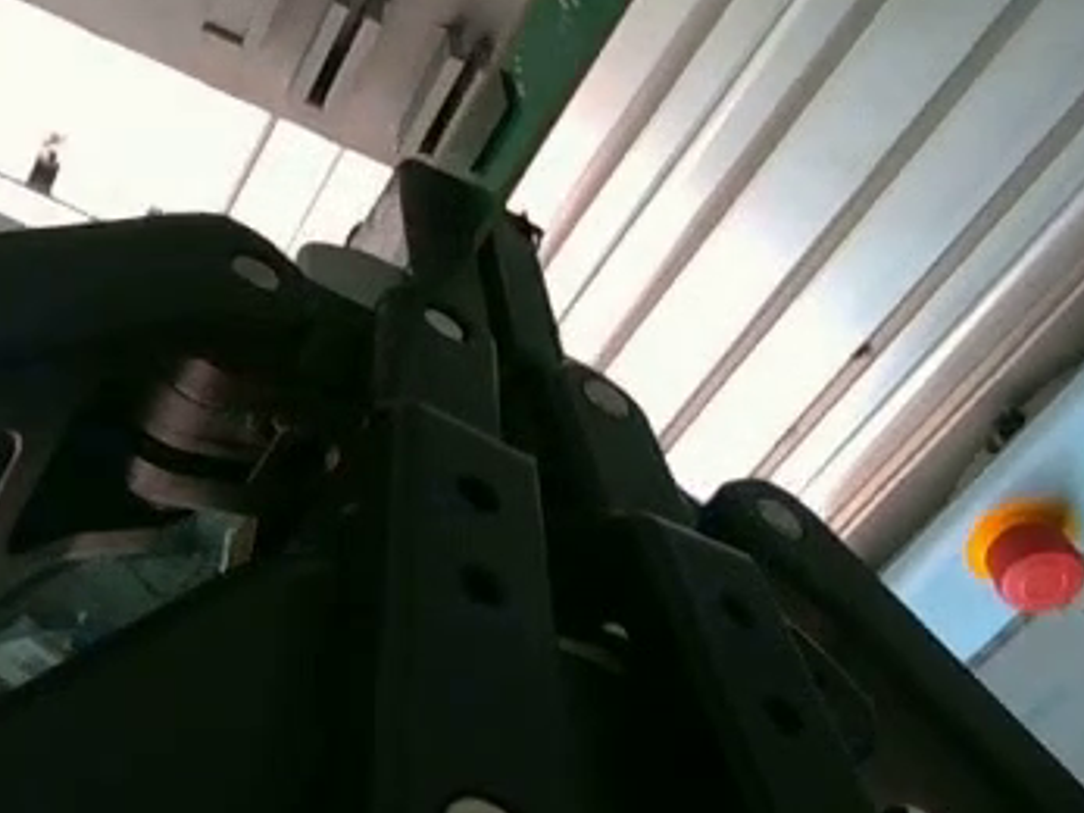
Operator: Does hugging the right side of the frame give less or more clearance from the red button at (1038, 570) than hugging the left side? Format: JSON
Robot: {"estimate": "less"}
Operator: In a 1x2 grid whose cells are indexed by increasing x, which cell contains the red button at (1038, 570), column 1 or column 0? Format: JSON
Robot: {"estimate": "column 1"}
